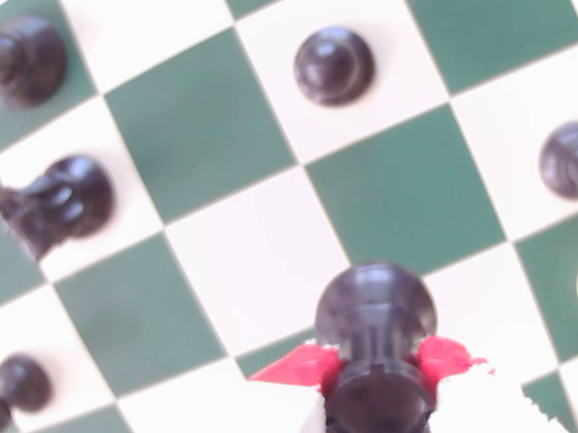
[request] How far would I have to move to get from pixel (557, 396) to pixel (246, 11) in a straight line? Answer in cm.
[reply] 12.4 centimeters.
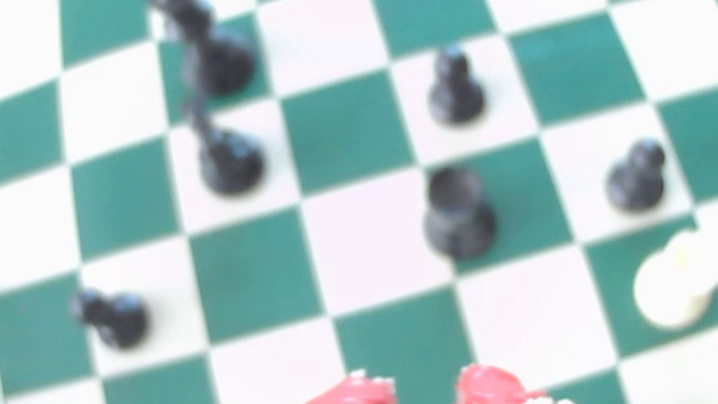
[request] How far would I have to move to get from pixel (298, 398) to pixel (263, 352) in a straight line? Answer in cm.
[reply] 1.7 centimeters.
